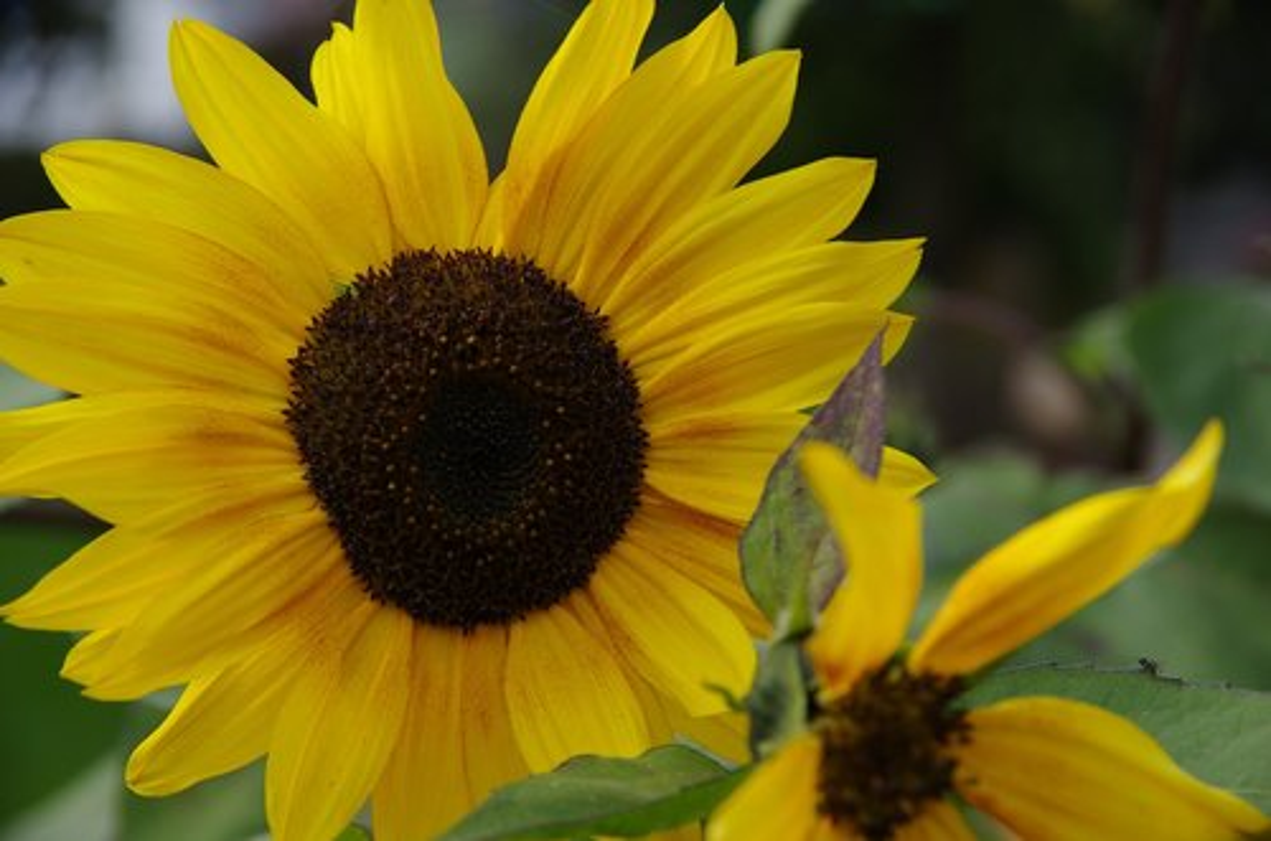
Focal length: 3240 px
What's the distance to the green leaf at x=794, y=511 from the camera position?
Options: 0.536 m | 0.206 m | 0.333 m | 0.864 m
0.536 m
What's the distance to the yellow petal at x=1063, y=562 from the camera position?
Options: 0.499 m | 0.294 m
0.499 m
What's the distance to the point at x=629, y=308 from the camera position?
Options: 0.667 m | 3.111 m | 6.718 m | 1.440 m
0.667 m
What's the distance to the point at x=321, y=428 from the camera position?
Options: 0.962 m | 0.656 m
0.656 m
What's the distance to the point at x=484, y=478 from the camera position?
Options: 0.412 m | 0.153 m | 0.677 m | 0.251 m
0.677 m
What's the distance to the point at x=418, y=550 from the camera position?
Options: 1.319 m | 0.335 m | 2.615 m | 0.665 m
0.665 m
